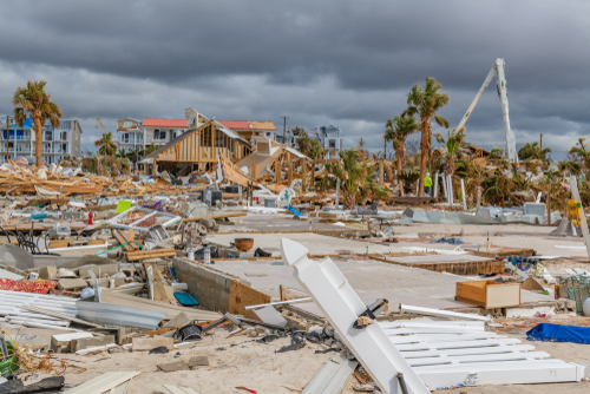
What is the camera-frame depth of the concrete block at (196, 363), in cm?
571.9
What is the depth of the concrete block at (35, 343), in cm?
673.0
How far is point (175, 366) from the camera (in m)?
5.598
